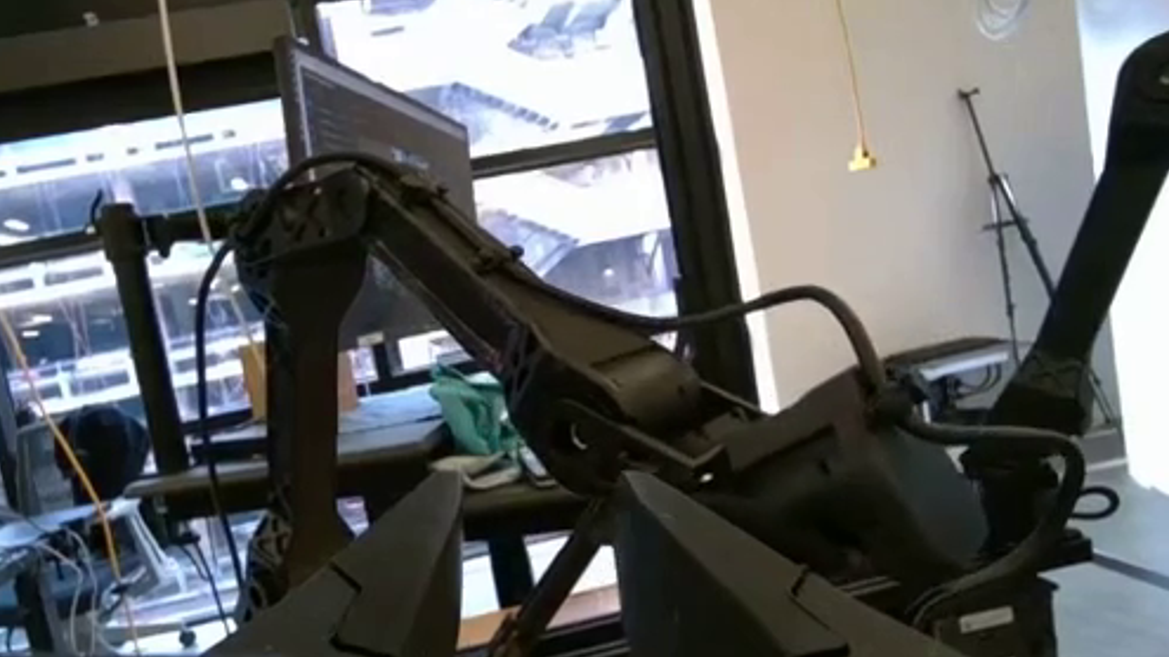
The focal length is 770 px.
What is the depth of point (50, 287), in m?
3.10
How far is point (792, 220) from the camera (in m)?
2.95
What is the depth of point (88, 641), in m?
2.46
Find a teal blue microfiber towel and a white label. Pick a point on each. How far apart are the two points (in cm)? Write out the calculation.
Teal blue microfiber towel: pixel (466, 393), depth ≈ 104.7 cm
White label: pixel (993, 618), depth ≈ 59.9 cm
Offset in the image plane ≈ 45.5 cm
Depth offset = 104.7 - 59.9 = 44.8 cm
Total distance = √(offset in the image plane² + depth offset²) = √(45.5² + 44.8²) = 63.9 cm
